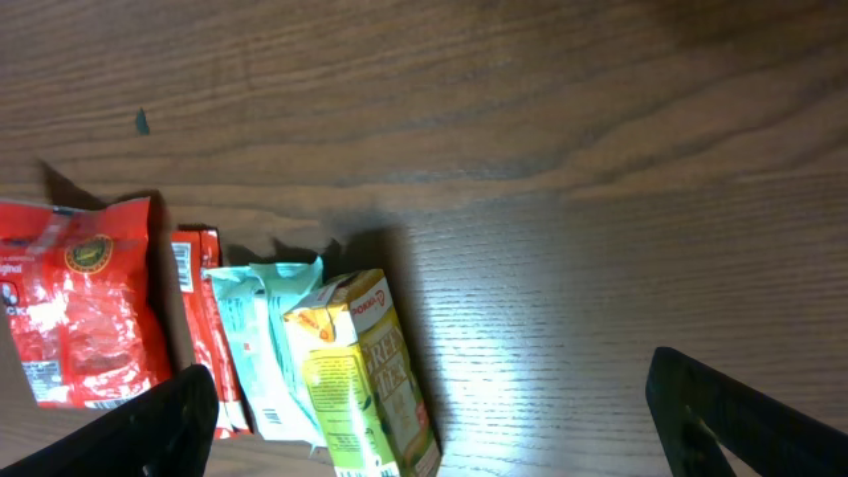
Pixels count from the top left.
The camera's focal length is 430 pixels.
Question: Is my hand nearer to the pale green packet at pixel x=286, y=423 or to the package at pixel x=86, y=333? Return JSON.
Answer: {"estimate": "pale green packet"}

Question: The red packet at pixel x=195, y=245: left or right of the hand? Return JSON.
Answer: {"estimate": "left"}

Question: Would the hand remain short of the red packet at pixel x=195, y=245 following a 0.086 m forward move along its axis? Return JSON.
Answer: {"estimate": true}

